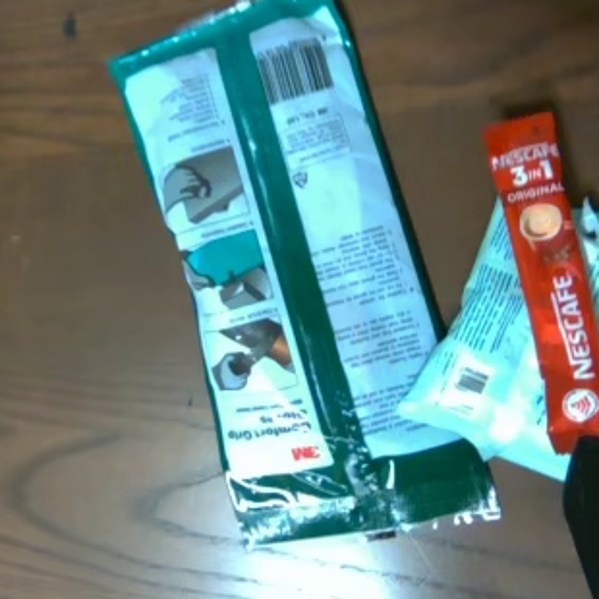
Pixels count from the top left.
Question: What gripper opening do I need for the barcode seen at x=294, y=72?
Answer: 3.5 cm

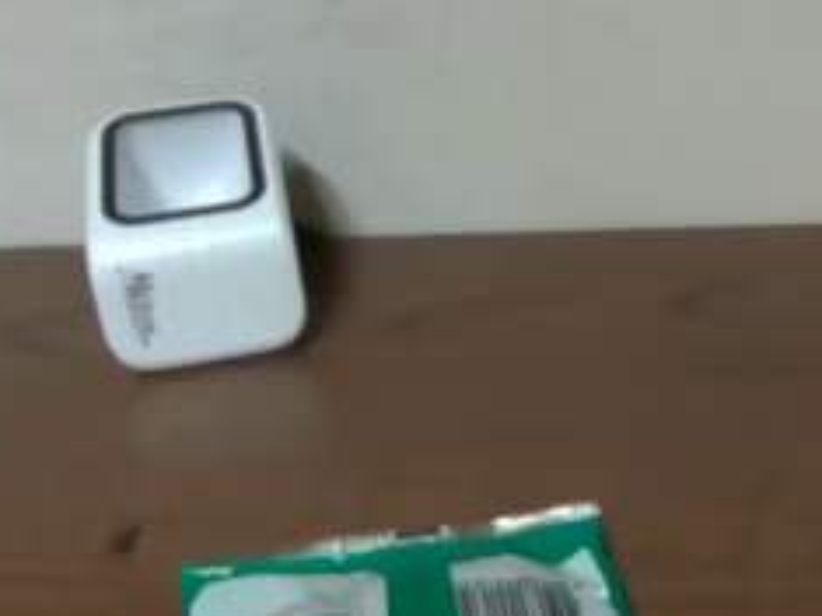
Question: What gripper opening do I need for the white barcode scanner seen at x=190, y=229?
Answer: 8.5 cm

